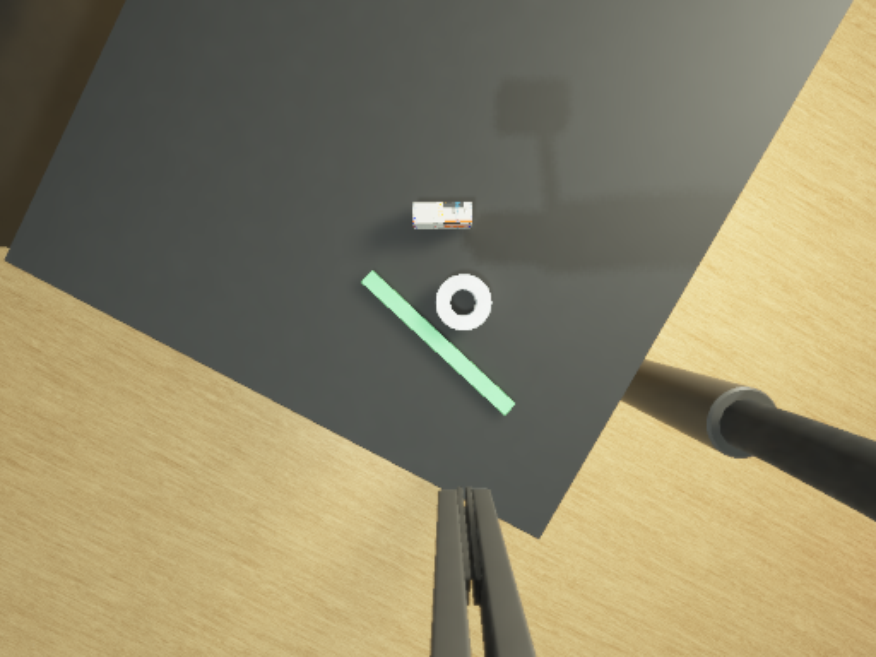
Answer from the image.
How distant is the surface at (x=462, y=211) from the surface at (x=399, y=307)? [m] around 0.13 m
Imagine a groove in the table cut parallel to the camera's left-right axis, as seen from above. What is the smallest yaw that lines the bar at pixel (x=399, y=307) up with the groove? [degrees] around 43°
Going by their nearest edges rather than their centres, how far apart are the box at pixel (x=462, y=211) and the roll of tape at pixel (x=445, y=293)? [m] around 0.06 m
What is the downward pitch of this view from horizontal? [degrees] around 86°
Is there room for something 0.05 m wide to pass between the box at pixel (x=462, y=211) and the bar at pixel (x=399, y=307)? yes
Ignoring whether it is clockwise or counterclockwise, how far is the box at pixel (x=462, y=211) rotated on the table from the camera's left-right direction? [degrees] around 1°
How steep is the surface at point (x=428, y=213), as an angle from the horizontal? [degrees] around 0°
